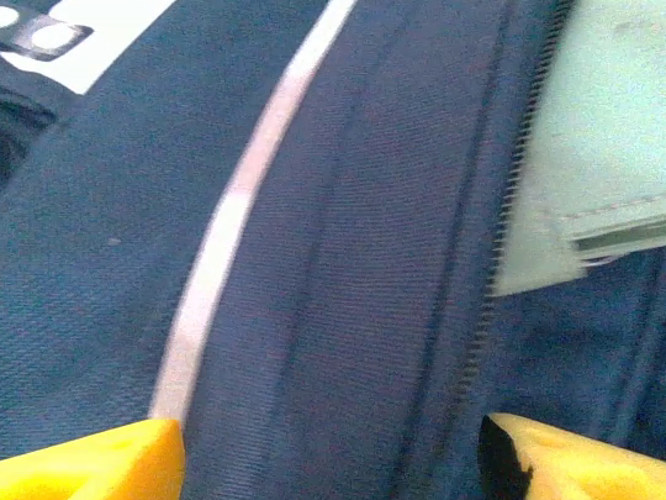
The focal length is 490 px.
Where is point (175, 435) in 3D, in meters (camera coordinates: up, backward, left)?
(-0.036, -0.092, 0.031)

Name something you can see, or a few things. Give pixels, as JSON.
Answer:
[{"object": "zip", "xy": [507, 200]}, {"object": "student bag", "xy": [337, 274]}]

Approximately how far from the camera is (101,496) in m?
0.065

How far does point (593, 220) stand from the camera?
9.9 centimetres

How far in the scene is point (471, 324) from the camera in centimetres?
8.5

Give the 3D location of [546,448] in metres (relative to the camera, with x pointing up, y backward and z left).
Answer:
(-0.031, -0.075, -0.033)

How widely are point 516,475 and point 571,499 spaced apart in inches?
0.49

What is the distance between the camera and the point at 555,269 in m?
0.101

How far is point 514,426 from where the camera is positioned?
3.27 inches

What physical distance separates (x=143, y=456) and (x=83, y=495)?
0.051 feet

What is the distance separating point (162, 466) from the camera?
0.086 metres

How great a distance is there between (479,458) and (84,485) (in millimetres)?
68

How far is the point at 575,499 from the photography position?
0.061 metres

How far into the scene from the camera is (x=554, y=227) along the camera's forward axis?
101 millimetres

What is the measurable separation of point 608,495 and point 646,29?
8.9 cm
